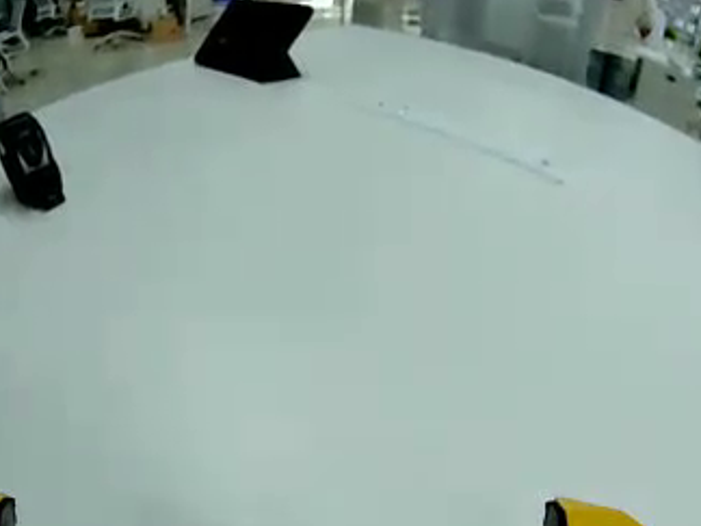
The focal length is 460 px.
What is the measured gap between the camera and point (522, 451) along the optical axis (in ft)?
0.73

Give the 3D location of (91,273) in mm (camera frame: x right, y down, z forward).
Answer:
(-187, 7, 295)

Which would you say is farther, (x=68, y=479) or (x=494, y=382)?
(x=494, y=382)

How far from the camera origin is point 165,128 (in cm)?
47.9

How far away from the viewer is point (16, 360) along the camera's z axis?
230 millimetres

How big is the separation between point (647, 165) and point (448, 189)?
0.34 meters

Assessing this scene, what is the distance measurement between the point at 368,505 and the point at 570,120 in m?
0.60

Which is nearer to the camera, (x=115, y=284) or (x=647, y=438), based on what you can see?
(x=647, y=438)

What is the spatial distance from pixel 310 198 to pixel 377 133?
15.0 centimetres

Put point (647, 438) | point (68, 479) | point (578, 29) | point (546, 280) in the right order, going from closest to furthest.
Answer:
point (68, 479)
point (647, 438)
point (546, 280)
point (578, 29)

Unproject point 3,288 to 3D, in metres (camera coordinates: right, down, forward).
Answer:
(-0.260, 0.018, 0.274)

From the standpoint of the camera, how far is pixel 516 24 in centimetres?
103.1

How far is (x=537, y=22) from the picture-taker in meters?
1.00

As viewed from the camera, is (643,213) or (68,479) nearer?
(68,479)

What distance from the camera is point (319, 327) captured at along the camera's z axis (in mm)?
278

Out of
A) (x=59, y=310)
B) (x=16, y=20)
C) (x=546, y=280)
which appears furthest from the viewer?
(x=16, y=20)

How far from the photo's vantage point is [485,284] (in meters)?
0.32

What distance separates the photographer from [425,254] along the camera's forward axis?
0.34 meters

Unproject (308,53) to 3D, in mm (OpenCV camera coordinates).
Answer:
(-63, -359, 725)

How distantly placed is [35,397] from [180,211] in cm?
19.5

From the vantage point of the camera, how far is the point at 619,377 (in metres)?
0.26

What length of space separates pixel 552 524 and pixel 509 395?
158 mm

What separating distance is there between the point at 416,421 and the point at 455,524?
6.1cm
